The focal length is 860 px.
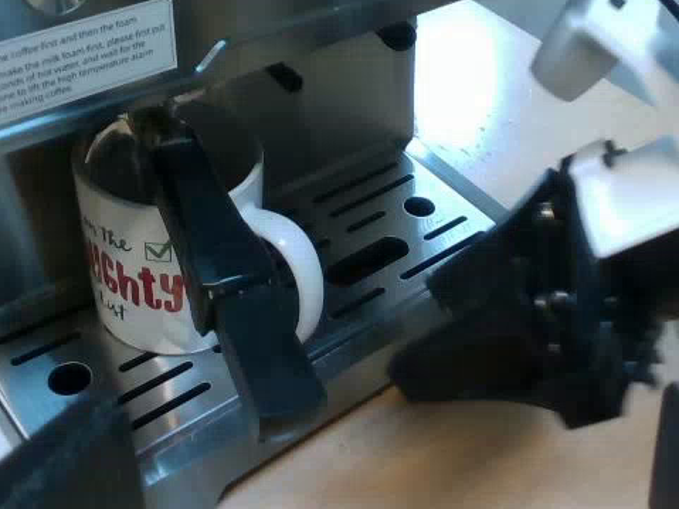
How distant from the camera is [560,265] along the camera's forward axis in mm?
290

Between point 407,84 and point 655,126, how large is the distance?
27.2cm

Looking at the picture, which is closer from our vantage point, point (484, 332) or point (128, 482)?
point (128, 482)

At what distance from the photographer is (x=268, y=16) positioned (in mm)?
279

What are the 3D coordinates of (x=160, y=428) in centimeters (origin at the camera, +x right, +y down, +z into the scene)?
(-7.9, 7.7, 38.3)

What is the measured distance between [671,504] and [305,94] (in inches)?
15.11

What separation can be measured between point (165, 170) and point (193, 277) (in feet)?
0.16

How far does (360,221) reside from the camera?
0.49 metres

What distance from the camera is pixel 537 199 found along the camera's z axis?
30.7cm

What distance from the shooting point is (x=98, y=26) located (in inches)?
9.51

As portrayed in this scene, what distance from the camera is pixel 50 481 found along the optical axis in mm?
93

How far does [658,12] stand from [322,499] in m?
0.27

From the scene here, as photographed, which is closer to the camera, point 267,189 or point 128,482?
point 128,482

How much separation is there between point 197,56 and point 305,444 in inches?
9.51

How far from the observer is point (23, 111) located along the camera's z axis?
24.2cm

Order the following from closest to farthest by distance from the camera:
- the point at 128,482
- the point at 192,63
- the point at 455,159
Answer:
1. the point at 128,482
2. the point at 192,63
3. the point at 455,159

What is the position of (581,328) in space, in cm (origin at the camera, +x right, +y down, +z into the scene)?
(7.8, 2.4, 27.3)

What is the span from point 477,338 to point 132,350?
179 mm

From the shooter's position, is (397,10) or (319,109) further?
(319,109)

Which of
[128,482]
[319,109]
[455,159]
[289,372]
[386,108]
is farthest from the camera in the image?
[455,159]

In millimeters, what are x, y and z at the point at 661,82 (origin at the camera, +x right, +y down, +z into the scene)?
(101, -54, 268)

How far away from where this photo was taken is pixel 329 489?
16.94 inches

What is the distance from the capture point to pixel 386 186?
1.694ft
